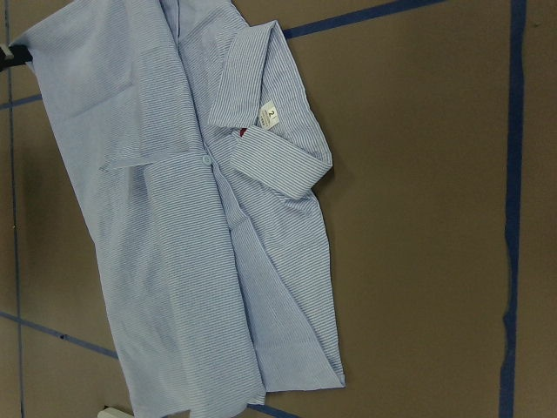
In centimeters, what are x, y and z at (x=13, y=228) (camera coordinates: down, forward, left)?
(3.8, 72.3, 47.9)

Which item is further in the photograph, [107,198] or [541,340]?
[107,198]

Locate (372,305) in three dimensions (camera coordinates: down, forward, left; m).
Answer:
(0.089, 0.368, -0.084)

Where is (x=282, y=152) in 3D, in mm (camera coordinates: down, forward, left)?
(-55, 400, -3)

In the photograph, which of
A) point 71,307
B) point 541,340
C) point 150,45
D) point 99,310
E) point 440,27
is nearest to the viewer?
point 541,340

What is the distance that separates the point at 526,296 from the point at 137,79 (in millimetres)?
467

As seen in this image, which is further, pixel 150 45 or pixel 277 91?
pixel 150 45

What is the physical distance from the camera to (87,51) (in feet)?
1.842

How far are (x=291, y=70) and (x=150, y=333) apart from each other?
1.183ft

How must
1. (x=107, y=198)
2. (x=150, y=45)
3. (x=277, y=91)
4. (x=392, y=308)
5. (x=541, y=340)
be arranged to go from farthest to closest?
(x=107, y=198)
(x=150, y=45)
(x=277, y=91)
(x=392, y=308)
(x=541, y=340)

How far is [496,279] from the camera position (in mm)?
312

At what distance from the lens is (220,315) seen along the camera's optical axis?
419 mm

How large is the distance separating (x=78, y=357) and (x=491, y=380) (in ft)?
1.922

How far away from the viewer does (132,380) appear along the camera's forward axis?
1.735 ft

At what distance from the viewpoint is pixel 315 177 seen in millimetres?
384

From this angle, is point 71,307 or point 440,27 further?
point 71,307

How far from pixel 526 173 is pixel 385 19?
173 mm

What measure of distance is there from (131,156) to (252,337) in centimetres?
27.7

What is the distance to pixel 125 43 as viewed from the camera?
0.518 meters

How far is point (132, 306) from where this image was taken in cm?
52.5

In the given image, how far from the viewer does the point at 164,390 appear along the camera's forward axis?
50.2cm

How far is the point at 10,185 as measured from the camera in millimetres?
720

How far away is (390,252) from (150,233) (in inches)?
11.79
